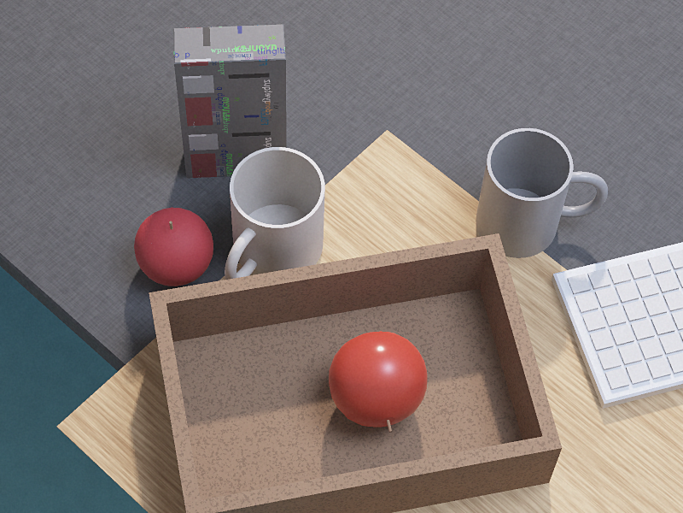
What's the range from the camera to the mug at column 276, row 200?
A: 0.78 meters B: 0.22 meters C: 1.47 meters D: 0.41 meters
C
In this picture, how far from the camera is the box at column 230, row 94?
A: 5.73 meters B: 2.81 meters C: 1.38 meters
C
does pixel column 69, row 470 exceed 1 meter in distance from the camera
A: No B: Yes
B
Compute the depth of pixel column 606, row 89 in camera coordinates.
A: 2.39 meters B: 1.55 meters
B
